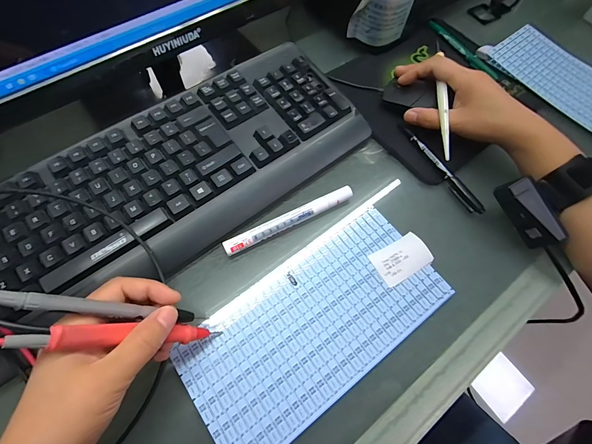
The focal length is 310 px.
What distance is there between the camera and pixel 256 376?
25.6 cm

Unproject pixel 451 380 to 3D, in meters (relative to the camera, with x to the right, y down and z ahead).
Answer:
(0.135, 0.137, 0.273)

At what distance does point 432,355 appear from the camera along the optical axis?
0.922 ft

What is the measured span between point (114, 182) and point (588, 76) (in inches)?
24.42

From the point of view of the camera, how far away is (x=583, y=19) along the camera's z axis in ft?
1.687

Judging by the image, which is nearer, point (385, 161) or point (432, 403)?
point (432, 403)

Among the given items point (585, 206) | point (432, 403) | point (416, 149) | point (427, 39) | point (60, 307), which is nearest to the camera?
point (60, 307)

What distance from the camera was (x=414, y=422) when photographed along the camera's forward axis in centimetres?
25.7

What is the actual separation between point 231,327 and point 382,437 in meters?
0.151

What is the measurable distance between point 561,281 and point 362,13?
1.257 ft

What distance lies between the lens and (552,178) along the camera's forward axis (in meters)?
0.308

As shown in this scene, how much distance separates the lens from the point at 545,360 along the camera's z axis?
4.088ft

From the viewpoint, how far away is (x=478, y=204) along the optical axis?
33.3 cm

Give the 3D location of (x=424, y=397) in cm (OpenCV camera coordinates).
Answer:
(10.9, 14.9, 26.6)

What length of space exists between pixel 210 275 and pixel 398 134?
273mm

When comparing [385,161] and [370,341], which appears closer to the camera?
[370,341]

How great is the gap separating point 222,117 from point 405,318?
272mm

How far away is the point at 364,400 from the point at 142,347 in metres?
0.181

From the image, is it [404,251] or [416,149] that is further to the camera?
[416,149]

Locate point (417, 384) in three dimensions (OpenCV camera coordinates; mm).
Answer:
(104, 139, 270)

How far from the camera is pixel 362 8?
394 mm

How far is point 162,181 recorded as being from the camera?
0.965ft

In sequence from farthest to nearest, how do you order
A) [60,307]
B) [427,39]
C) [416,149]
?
[427,39] → [416,149] → [60,307]
